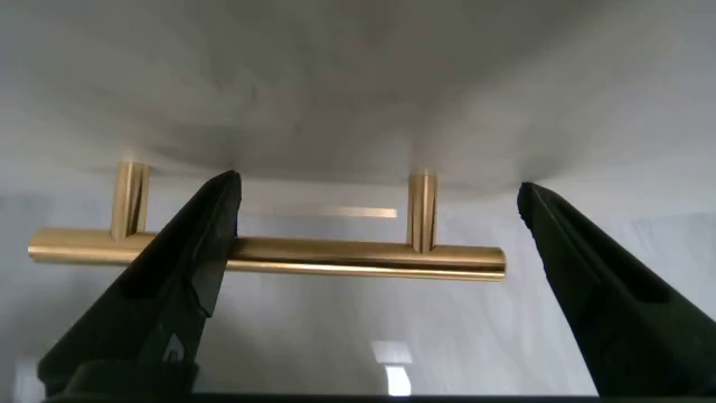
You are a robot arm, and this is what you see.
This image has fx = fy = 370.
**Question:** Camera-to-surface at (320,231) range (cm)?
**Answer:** The depth is 50.4 cm.

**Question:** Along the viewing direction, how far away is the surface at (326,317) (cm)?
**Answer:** Around 50.4 cm.

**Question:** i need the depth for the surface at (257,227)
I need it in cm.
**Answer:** Looks like 49.4 cm.

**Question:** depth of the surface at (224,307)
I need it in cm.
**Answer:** Looks like 49.9 cm.

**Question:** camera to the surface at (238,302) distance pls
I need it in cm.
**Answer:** Depth: 50.1 cm.

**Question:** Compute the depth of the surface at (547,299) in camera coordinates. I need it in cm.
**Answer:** About 52.2 cm.

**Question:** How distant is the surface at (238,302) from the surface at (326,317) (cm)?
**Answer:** It's about 12.1 cm.

